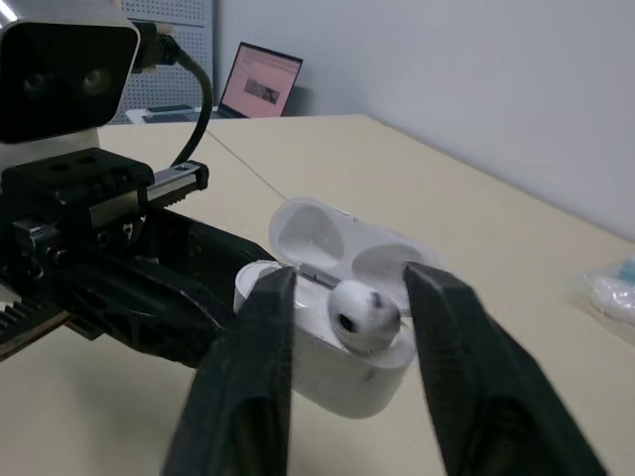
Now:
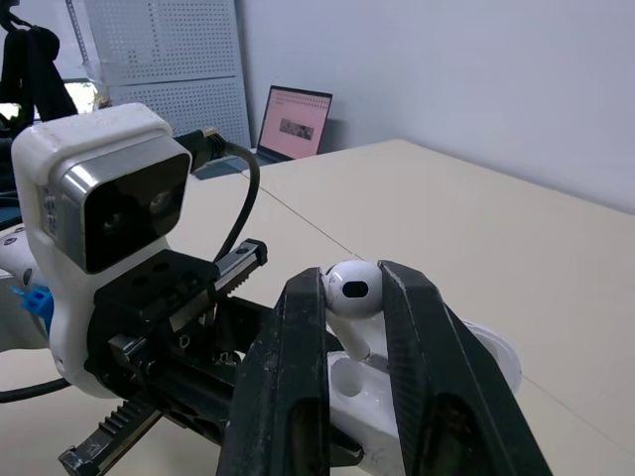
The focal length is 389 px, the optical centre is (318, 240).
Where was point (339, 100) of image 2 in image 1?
[309, 68]
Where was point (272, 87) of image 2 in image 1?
[241, 44]
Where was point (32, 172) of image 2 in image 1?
out of view
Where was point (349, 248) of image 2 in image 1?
hidden
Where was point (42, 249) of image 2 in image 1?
out of view
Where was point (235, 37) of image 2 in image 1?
out of view
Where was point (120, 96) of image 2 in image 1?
hidden
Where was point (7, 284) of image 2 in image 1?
out of view
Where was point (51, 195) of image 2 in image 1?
out of view
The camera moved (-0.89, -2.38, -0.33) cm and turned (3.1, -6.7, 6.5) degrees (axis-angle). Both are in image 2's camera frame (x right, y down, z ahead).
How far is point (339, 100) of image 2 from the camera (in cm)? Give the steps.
In image 1: (309, 68)
Lens distortion: small
With the camera's turn undone = (309, 68) rotated by (-3.1, 6.7, -6.5) degrees = (336, 92)
Parallax in y = 92 - 100 = -8 px, too small to triangulate
Depth by eye: about 100.2 cm
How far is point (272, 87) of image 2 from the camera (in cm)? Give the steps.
In image 1: (241, 44)
Lens distortion: small
With the camera's turn undone = (241, 44) rotated by (-3.1, 6.7, -6.5) degrees = (269, 80)
Parallax in y = 80 - 87 = -7 px, too small to triangulate
Depth by eye: about 111.1 cm
